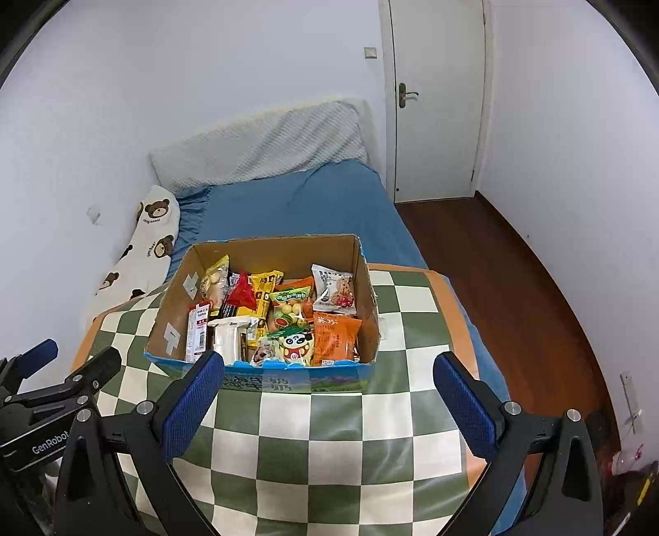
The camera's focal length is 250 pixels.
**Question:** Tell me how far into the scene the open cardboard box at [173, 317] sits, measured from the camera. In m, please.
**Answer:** 0.388

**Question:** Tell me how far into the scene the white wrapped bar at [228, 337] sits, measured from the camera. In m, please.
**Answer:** 0.379

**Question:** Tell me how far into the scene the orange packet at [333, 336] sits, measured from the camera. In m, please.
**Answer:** 0.372

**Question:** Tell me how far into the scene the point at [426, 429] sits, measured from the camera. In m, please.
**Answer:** 0.324

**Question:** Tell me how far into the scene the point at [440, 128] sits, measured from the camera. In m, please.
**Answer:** 1.524

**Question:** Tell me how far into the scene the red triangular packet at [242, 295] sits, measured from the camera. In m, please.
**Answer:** 0.427

